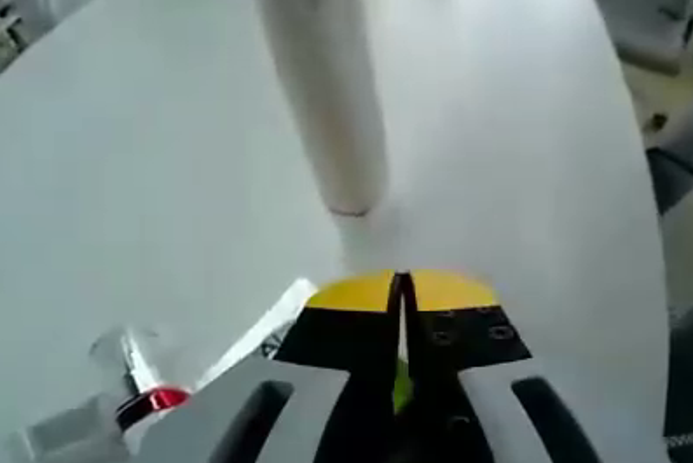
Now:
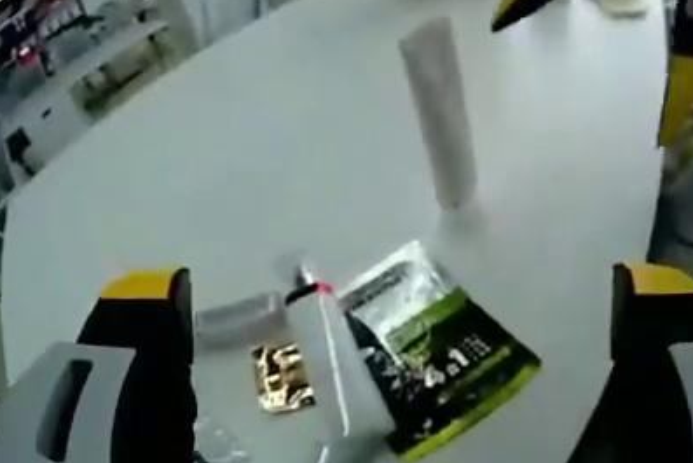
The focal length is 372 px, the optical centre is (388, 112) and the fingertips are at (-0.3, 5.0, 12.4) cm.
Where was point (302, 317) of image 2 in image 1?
[144, 447]
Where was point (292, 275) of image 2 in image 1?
[121, 369]
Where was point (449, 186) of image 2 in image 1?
[345, 184]
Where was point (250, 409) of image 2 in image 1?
out of view
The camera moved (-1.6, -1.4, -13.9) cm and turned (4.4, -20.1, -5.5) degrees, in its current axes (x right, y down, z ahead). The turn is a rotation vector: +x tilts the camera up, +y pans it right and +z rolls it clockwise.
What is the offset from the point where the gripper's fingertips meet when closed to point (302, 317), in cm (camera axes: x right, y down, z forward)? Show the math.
Same point in image 1: (144, 447)
Lens distortion: too large to triangulate
Depth by eye ≈ 23.4 cm
Right of the camera ≈ -6.2 cm
Down from the camera ≈ 14.8 cm
From the fingertips = (right, down, depth) - fingertips = (-6.2, 14.8, 23.4) - (-0.3, 5.0, 12.4) = (-5.9, 9.8, 11.0) cm
Would closing now pinch that exact spot? no
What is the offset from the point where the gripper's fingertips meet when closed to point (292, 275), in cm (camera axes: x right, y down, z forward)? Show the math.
Same point in image 1: (121, 369)
Lens distortion: too large to triangulate
Depth by eye ≈ 26.9 cm
Right of the camera ≈ -7.7 cm
Down from the camera ≈ 13.0 cm
From the fingertips = (right, down, depth) - fingertips = (-7.7, 13.0, 26.9) - (-0.3, 5.0, 12.4) = (-7.4, 8.0, 14.5) cm
Would closing now pinch that exact spot? no
